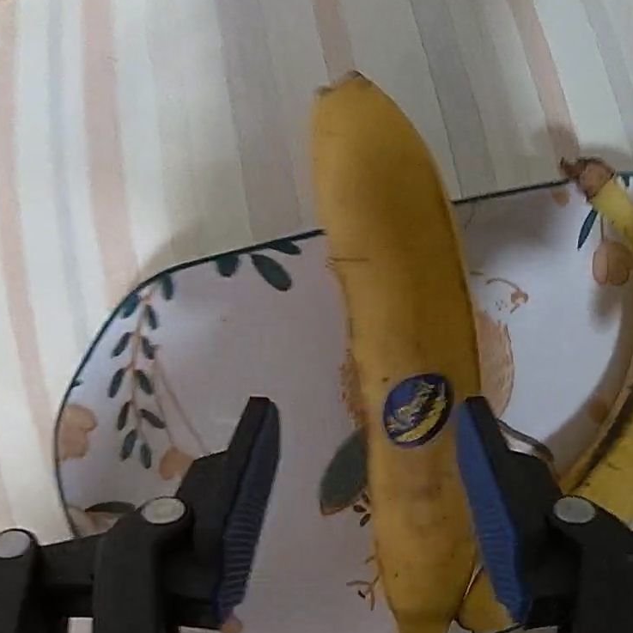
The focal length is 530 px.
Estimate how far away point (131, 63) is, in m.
0.181
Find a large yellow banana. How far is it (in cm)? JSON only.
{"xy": [386, 214], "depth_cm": 13.1}
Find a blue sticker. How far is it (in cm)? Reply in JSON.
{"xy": [419, 404], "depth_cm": 13.8}
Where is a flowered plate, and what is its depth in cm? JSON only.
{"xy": [219, 331], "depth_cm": 16.8}
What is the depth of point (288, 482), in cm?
17.4
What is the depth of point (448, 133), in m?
0.196
